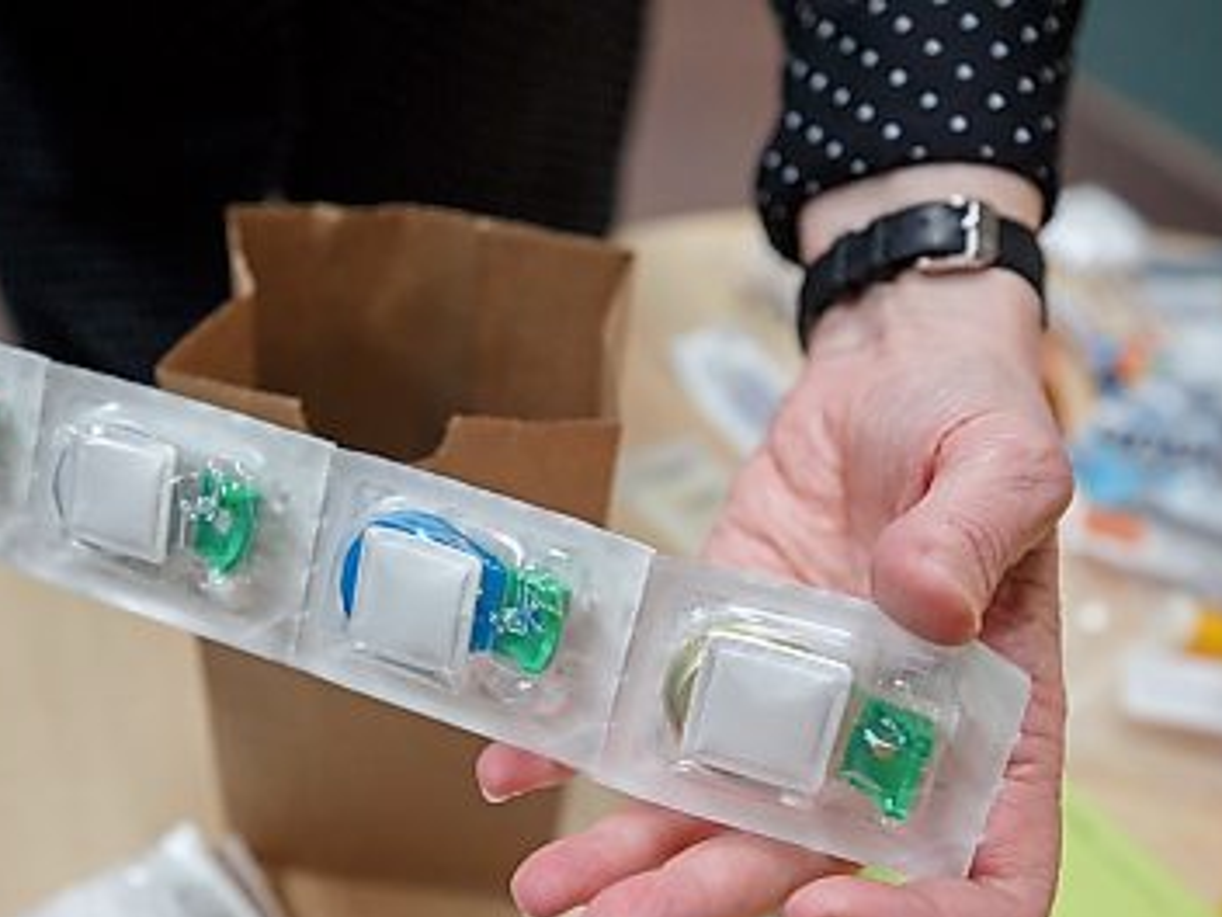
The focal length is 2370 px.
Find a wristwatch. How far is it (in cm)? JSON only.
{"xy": [918, 251], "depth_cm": 58.7}
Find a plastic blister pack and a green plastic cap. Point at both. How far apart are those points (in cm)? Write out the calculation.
Plastic blister pack: pixel (418, 592), depth: about 52.5 cm
Green plastic cap: pixel (890, 755), depth: about 52.0 cm
Offset in the image plane: about 11.0 cm
Depth offset = 52.5 - 52.0 = 0.5 cm
Distance = sqrt(offset in the image plane^2 + depth offset^2) = sqrt(11.0^2 + 0.5^2) = 11.0 cm
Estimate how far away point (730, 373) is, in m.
0.816
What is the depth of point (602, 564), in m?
0.534
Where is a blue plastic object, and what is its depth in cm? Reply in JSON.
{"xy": [498, 599], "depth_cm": 52.8}
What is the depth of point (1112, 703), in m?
0.709
